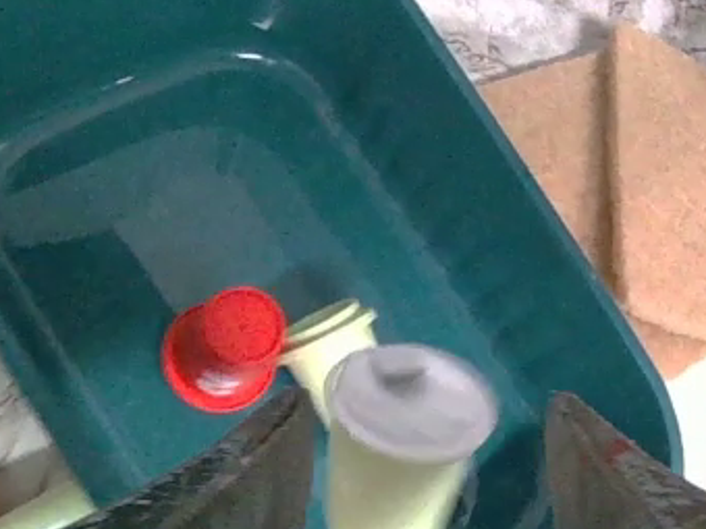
depth from camera for the point at (572, 447)
A) 58 mm
B) 116 mm
Answer:
B)
Nearer to camera: the point at (626, 525), or the point at (131, 339)?
A) the point at (626, 525)
B) the point at (131, 339)
Answer:
A)
Now find how far the point at (420, 332) is from the point at (131, 339).
A) 417 mm
B) 51 mm
C) 103 mm
D) 207 mm
Answer:
C)
What's the distance from my viewpoint to the point at (233, 32)?
A) 623 mm
B) 74 mm
C) 151 mm
D) 307 mm
Answer:
D)
Compute the depth of the point at (420, 332) in camera coordinates.
A) 85 mm
B) 305 mm
C) 131 mm
D) 200 mm
Answer:
B)
How far away does the point at (472, 366) sit from the point where this was shot?
A) 1125 mm
B) 587 mm
C) 2154 mm
D) 306 mm
Answer:
D)
